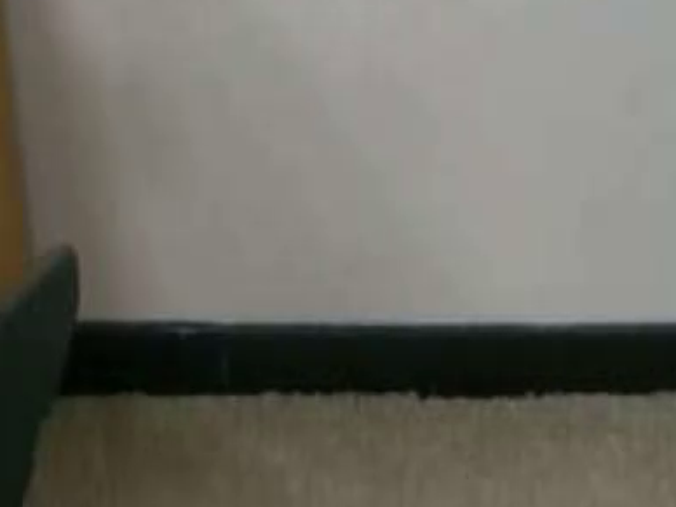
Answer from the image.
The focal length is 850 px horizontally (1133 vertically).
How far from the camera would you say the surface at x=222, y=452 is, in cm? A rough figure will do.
70 centimeters.
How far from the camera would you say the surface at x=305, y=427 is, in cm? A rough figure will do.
72 centimeters.
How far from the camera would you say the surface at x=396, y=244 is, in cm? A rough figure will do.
70 centimeters.
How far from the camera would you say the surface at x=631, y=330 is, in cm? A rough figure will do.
73 centimeters.
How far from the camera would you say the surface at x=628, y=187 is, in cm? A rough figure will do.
68 centimeters.
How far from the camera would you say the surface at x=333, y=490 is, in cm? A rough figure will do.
67 centimeters.
